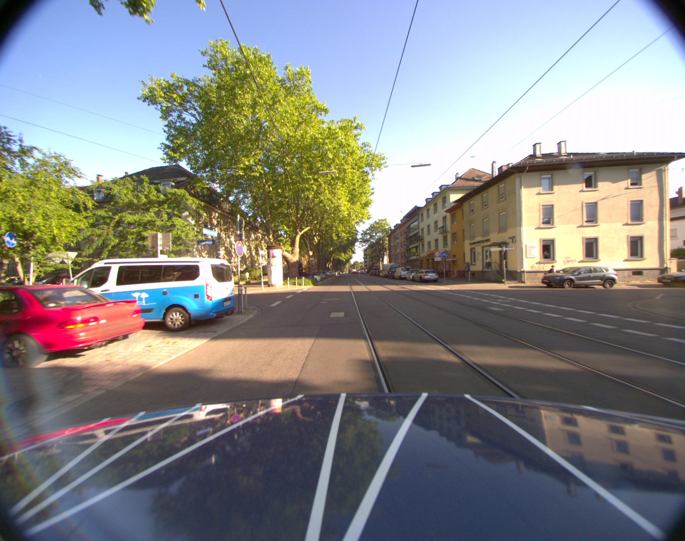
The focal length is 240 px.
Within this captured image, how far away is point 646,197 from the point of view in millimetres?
19803

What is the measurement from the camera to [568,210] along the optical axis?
20414mm

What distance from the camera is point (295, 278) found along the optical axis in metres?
27.8

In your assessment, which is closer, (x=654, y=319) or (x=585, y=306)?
(x=654, y=319)

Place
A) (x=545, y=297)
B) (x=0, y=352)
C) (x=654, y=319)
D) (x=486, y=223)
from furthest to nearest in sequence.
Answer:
(x=486, y=223) > (x=545, y=297) > (x=654, y=319) > (x=0, y=352)

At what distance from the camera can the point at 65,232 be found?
444 inches

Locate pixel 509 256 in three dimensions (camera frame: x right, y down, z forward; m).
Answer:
(15.18, -1.53, 22.11)

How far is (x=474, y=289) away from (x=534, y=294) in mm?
4265

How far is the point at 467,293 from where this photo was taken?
1530 cm

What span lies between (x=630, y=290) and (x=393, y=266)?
2998cm

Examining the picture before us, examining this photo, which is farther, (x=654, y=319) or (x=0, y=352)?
(x=654, y=319)

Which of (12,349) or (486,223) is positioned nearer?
(12,349)

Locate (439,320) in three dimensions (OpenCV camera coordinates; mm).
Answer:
(3059, 1509, 7733)

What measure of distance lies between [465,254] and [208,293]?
30033mm

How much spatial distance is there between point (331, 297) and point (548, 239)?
64.1ft

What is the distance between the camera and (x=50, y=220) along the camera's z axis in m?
9.81

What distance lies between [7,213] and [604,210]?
3635 cm

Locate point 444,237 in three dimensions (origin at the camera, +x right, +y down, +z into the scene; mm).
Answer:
(16120, -5625, 38402)

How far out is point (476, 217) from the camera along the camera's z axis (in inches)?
1068

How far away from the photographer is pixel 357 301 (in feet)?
43.0

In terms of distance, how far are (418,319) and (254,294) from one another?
43.0 ft

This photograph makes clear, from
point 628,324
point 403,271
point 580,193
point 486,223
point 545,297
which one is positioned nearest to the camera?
point 628,324

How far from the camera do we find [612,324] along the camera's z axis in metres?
6.84
